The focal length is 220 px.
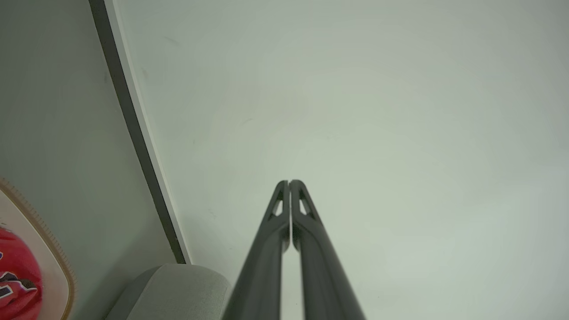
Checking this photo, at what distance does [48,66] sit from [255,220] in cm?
69.0

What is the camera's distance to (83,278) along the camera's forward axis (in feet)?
1.655

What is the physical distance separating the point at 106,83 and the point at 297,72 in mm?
516

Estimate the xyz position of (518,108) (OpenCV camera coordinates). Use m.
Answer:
(0.670, -0.176, 0.581)

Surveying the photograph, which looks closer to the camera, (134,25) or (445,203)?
(134,25)

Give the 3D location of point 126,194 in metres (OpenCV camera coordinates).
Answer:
(-0.489, 0.078, 0.651)

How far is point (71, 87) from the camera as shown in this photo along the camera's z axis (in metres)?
0.466

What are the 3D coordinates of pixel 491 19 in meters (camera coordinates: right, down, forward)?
(0.498, -0.363, 0.484)

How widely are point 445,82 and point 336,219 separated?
0.540 metres

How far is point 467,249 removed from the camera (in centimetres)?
86.6

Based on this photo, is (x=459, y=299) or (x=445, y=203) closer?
(x=445, y=203)

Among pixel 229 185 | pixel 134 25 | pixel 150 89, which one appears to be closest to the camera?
pixel 134 25

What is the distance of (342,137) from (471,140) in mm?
392

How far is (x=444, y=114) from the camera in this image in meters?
0.603

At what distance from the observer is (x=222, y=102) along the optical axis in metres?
0.606

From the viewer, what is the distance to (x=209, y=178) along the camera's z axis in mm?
734

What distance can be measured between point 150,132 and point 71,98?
8.10 inches

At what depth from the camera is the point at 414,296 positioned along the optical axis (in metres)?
1.038

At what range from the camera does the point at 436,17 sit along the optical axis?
0.491m

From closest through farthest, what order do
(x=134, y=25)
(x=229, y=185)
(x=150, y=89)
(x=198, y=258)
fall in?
(x=134, y=25)
(x=150, y=89)
(x=229, y=185)
(x=198, y=258)

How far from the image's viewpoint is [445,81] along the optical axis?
0.559 m

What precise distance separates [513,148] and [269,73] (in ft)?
2.563

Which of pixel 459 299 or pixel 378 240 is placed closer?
pixel 378 240
